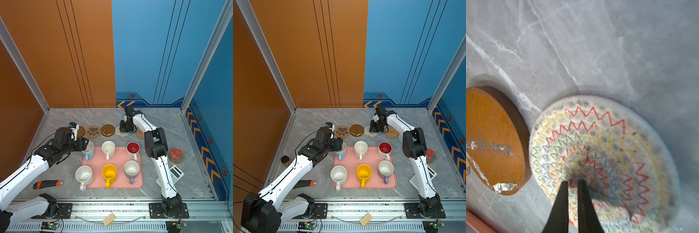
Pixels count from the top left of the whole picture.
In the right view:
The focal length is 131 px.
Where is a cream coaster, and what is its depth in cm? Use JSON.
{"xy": [605, 131], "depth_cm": 7.7}
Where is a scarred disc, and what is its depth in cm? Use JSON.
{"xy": [489, 137], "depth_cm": 12.6}
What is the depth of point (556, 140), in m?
0.095
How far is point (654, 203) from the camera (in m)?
0.074
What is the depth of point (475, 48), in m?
0.123
